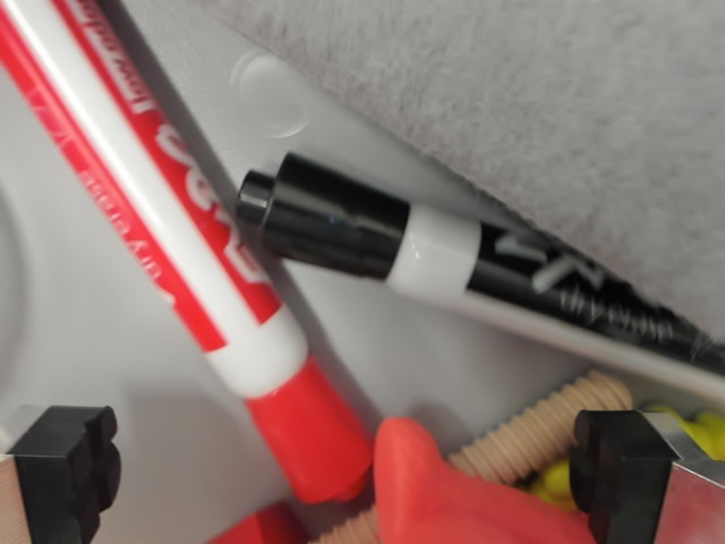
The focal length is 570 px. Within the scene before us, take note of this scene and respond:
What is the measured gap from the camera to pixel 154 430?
0.399 feet

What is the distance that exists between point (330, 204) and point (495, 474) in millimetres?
64

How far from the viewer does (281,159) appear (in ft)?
0.35

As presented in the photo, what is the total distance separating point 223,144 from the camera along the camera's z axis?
10.6 cm

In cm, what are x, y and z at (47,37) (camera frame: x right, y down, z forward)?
(-4.9, -3.6, 8.7)

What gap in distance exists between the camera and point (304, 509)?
12.7 centimetres

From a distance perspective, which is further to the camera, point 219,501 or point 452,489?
point 219,501

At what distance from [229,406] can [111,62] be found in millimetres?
69

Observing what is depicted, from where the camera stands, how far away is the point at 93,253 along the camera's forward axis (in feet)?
0.36

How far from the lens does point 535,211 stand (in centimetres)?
8.4

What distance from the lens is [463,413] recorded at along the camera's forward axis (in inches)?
4.77

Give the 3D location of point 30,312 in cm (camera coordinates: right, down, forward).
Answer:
(-6.7, 0.8, 11.4)

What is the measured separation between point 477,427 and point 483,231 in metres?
0.05

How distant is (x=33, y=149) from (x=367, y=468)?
8.6 centimetres

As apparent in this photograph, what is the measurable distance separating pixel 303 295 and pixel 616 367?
0.07 m

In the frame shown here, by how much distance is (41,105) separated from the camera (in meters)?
0.09

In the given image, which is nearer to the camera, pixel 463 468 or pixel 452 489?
pixel 452 489

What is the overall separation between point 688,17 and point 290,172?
2.27 inches

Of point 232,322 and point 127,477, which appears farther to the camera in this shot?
point 127,477

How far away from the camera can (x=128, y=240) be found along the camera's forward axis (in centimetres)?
9.6

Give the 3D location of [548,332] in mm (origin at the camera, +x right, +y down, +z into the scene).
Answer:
(31, 10, 100)
